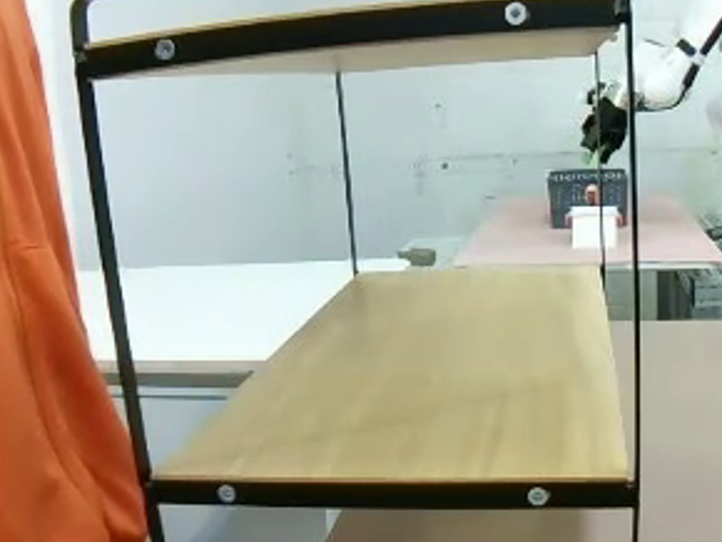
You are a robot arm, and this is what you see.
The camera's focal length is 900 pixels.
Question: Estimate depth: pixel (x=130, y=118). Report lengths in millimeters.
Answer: 2246 mm

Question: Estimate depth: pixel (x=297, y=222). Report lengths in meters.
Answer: 3.591 m

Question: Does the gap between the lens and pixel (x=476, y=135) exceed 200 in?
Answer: no

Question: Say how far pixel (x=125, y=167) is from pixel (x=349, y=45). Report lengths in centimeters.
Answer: 200.9 cm

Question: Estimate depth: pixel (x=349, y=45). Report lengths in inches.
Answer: 12.6 in

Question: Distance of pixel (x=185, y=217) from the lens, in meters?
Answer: 2.550 m

